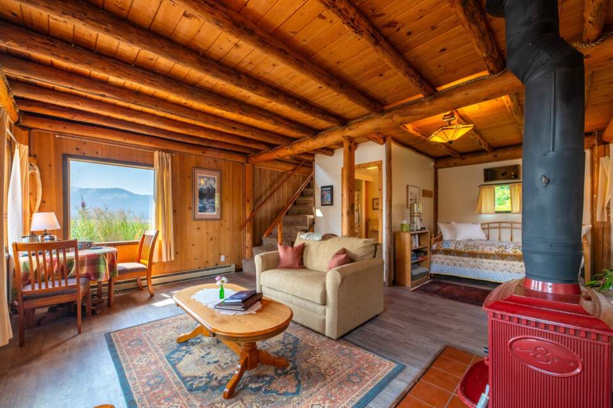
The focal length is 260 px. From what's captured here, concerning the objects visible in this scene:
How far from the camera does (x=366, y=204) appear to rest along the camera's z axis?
8508mm

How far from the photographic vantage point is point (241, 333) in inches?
67.2

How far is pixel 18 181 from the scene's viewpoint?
299 cm

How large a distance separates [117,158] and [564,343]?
537cm

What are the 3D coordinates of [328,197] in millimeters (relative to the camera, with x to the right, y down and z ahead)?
(469, -136, 5512)

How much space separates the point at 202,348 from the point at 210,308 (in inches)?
20.4

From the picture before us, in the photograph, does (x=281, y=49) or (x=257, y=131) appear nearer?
(x=281, y=49)

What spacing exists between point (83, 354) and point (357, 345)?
2.43m

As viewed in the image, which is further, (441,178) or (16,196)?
(441,178)

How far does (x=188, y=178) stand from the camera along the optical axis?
195 inches

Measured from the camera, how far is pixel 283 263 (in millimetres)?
3475

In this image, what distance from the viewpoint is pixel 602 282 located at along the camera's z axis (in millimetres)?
3145

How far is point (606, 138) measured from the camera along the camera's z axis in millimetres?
4262

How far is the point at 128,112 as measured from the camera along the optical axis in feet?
11.4

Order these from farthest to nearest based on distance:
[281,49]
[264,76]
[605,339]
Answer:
[264,76], [281,49], [605,339]

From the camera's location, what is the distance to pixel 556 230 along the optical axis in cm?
119

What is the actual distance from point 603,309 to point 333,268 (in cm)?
189

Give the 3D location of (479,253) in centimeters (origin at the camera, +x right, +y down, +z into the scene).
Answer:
(315, 89, 471)

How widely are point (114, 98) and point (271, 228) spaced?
3388 millimetres

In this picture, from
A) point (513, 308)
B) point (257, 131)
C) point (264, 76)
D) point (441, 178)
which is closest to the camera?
point (513, 308)

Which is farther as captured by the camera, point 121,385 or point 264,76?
point 264,76

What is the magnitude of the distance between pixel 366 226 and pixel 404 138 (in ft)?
13.9

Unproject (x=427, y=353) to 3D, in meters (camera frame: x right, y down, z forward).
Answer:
(1.06, 1.31, 2.26)
